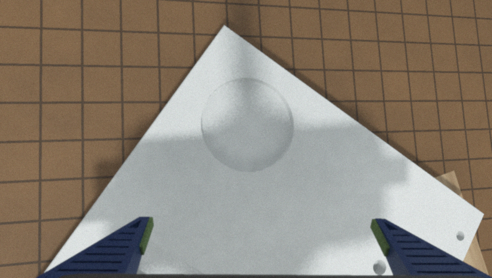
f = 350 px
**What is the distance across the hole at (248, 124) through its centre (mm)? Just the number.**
49

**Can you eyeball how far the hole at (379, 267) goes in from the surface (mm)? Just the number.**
8

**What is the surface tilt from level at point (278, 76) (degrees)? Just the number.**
0

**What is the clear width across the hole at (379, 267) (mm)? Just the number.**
8

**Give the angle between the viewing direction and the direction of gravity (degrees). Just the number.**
14

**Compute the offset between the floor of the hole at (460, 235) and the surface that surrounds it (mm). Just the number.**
4

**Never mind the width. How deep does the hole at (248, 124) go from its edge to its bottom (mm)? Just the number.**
4

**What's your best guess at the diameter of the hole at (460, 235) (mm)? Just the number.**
6

